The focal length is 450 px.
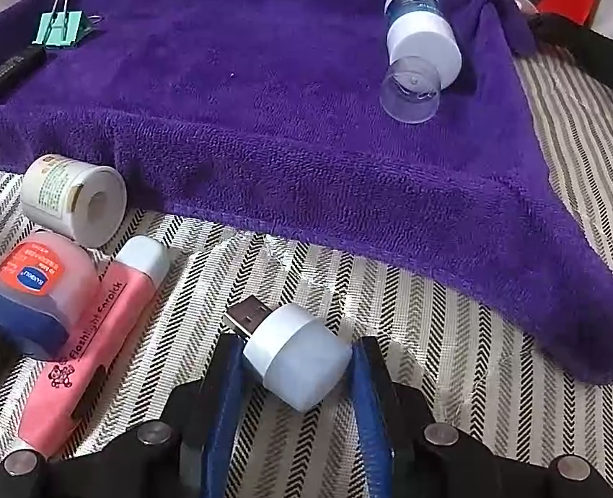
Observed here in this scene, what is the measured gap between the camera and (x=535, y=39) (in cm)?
25.5

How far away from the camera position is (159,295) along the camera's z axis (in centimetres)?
13.9

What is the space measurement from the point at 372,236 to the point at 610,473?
11.1 cm

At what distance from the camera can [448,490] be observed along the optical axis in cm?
6.4

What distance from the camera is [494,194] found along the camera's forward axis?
11.8 centimetres

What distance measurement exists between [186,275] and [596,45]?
1.012ft

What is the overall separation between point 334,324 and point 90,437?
8.1 cm

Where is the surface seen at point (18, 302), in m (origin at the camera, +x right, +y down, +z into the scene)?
(-0.079, 0.015, 0.103)

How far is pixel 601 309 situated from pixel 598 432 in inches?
1.56

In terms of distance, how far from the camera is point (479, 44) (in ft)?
0.692

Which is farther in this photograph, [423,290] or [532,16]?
[532,16]

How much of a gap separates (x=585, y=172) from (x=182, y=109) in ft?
0.650

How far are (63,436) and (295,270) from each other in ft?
0.295

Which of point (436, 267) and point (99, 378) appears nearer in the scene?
point (99, 378)

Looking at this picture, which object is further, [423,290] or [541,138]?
[541,138]

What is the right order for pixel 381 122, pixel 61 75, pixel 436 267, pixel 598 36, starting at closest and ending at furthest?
pixel 436 267 → pixel 381 122 → pixel 61 75 → pixel 598 36

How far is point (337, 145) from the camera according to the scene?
7.08 inches

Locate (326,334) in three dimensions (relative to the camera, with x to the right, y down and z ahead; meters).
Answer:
(0.005, 0.022, 0.114)

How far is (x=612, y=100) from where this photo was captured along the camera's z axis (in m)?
0.236

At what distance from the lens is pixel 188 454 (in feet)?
0.242

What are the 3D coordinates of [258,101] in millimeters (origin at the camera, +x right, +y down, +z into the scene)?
(-22, -69, 199)

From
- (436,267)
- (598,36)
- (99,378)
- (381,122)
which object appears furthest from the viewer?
(598,36)

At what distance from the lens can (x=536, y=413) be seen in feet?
0.376
